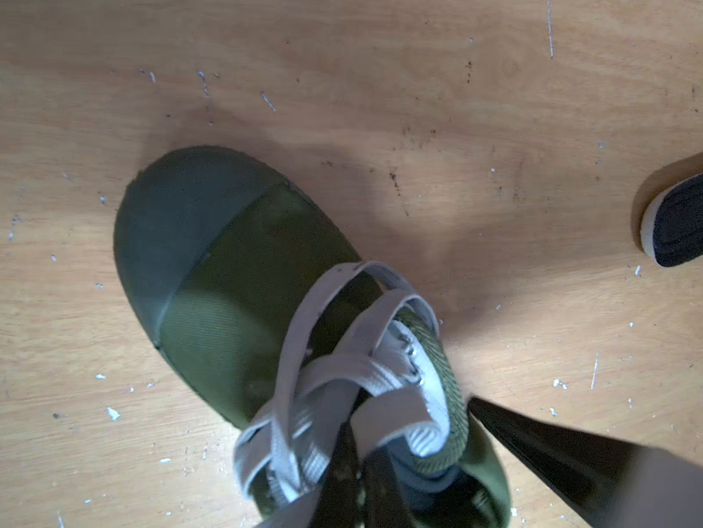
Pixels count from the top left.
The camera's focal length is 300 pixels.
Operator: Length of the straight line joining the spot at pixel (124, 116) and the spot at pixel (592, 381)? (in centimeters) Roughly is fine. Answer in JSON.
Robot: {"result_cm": 38}
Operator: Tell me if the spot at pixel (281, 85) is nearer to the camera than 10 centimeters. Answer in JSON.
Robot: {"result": false}
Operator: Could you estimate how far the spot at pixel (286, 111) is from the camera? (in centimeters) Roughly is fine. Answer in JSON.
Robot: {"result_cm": 16}
